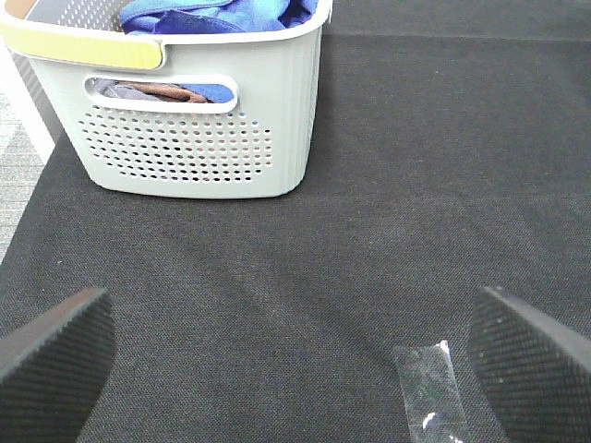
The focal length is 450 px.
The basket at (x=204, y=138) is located 30.4 cm from the end effector's fingertips.
